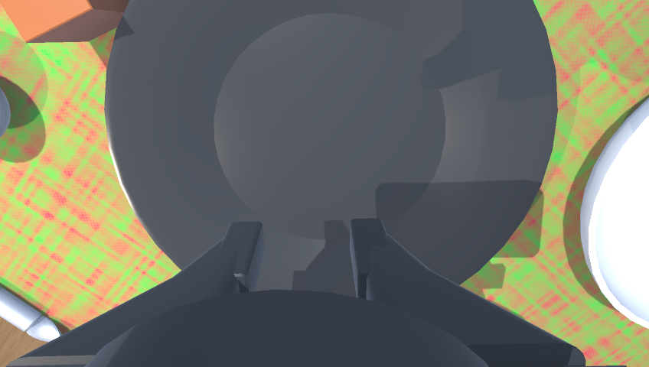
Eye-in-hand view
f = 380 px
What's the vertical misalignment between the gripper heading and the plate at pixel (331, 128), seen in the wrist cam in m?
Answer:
Up 0.010 m
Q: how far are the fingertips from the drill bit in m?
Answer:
0.210 m
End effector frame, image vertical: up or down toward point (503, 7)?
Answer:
Up
